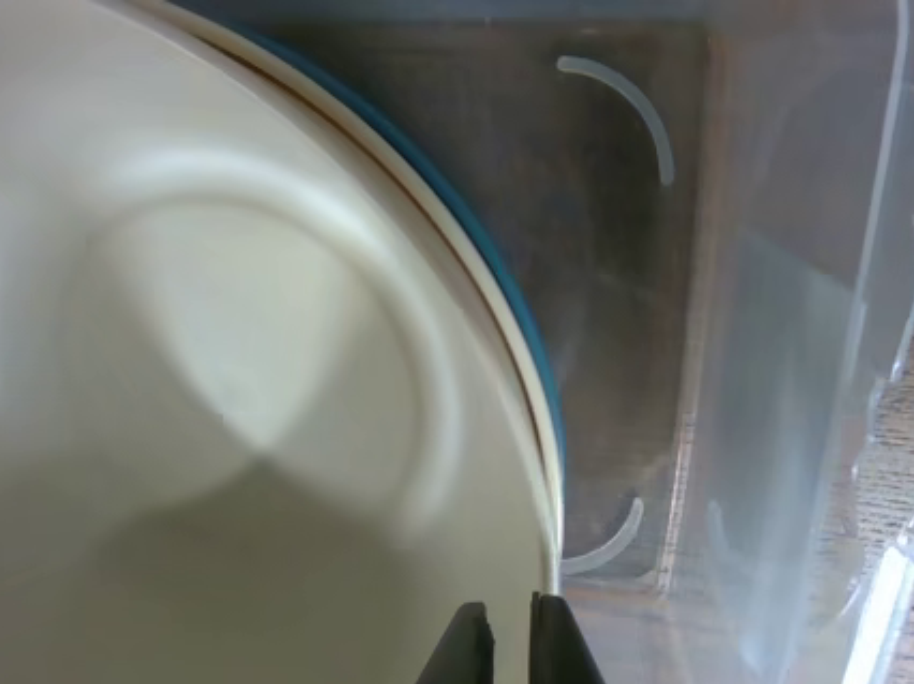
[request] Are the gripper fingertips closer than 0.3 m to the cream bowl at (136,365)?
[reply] yes
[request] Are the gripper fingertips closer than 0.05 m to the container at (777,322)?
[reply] no
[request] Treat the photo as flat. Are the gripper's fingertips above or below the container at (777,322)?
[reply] below
